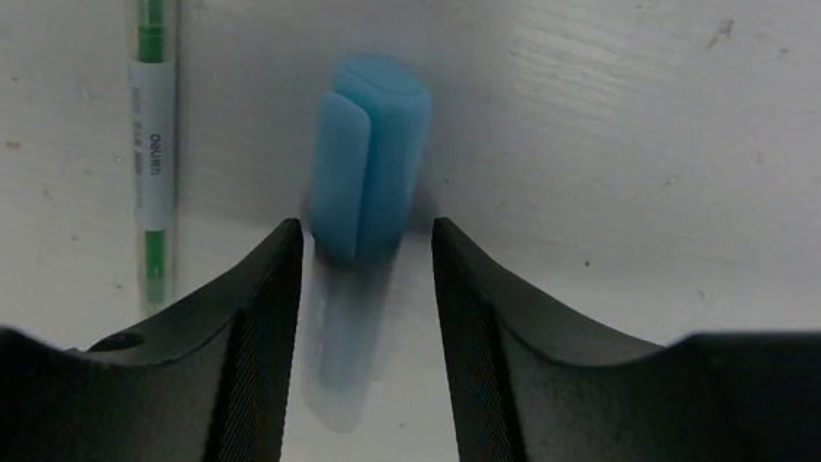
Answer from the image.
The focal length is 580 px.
(1) How far does the light-blue short stick @ (370, 157) lie from the point of view of this shot?
Solution: 129 mm
(2) How far must the jaws travel forward to reach the level of the thin green pen @ (151, 53)?
Solution: 13 mm
(3) Checking alignment with the thin green pen @ (151, 53): does the arm go left or right?
Solution: left
